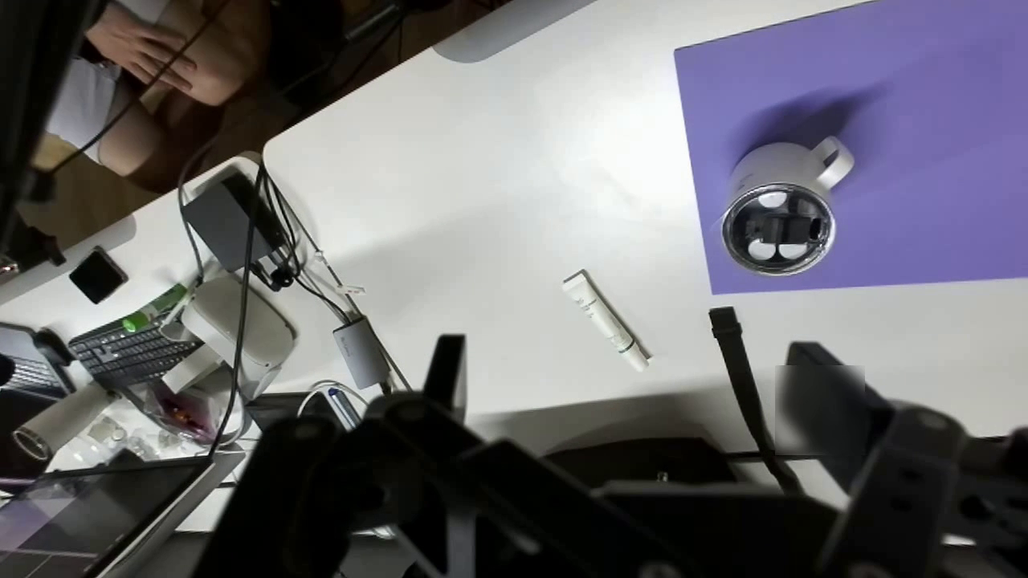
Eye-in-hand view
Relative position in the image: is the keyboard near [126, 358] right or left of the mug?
Left.

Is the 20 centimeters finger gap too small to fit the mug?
Nope.

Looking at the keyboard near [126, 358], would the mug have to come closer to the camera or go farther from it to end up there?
Farther.

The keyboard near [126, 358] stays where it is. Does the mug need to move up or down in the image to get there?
Down.

